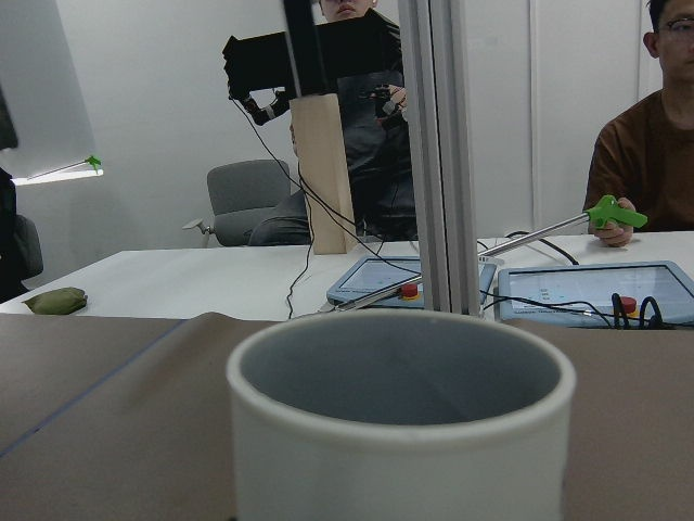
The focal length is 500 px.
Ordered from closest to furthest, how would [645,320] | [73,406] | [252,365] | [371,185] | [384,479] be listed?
1. [384,479]
2. [252,365]
3. [73,406]
4. [645,320]
5. [371,185]

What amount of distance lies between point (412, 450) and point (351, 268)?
998 mm

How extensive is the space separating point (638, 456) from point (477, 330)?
311mm

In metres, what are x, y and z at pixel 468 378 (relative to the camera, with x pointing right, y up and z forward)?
(0.036, -0.036, 0.152)

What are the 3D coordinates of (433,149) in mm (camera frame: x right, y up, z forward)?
(87, 112, 514)

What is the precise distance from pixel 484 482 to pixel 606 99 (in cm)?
243.4

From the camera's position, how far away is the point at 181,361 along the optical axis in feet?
2.01

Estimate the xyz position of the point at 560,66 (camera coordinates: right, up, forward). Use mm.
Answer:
(910, 826, 2154)

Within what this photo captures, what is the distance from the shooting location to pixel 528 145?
2293 mm

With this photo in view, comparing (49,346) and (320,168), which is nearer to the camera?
(49,346)

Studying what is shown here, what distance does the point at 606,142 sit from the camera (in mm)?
1343

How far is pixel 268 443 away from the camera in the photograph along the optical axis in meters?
0.10

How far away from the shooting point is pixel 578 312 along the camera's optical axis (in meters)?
0.75

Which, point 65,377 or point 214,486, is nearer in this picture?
point 214,486

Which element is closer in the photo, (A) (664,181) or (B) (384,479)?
(B) (384,479)

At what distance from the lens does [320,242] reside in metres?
1.30

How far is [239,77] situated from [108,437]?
971mm

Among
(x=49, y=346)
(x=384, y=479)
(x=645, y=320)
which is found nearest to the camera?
(x=384, y=479)

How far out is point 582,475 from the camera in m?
0.36

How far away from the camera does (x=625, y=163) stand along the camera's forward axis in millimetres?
1319

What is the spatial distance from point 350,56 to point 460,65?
2.312 feet

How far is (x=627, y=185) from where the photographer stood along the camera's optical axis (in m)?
1.33

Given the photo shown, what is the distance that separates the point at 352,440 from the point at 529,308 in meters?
0.75
